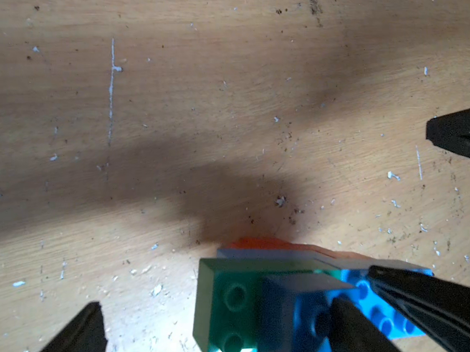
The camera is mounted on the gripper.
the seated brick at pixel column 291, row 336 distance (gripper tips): 3 cm
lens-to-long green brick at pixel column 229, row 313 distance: 10 cm
